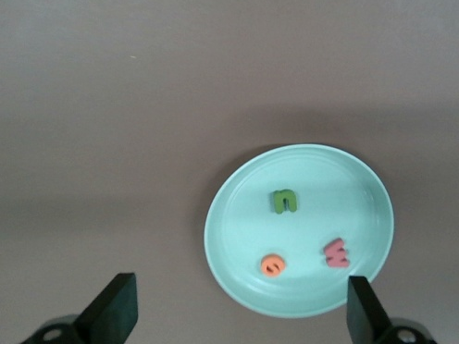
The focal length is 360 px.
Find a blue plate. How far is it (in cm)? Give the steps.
Location: (343, 200)
Endpoints: (226, 291), (369, 168)
Apparent span = sqrt((369 - 226)^2 + (291 - 168)^2) = 189 px
Real span ≈ 19.8 cm
Depth = focal length * real span / apparent span = 360 * 19.8 / 189 = 37.7 cm
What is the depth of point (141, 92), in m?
0.34
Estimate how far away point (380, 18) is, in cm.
34.4
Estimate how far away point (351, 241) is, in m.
0.40
